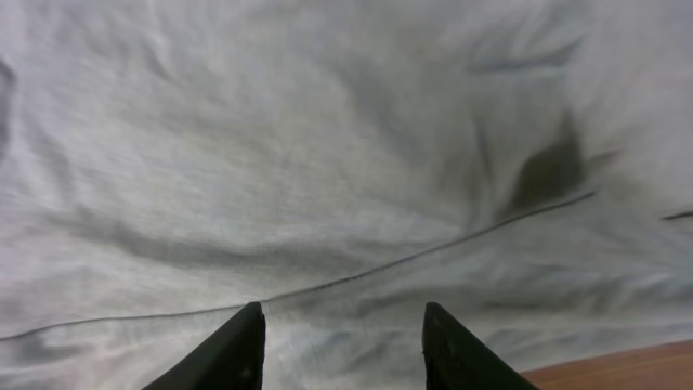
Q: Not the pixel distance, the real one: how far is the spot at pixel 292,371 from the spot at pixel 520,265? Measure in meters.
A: 0.109
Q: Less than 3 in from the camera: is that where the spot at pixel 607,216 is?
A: no
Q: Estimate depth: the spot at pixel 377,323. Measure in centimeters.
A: 14.8
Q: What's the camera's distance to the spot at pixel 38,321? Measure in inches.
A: 4.9
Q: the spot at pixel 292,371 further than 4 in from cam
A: yes
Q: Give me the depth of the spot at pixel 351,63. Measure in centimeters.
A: 12.8
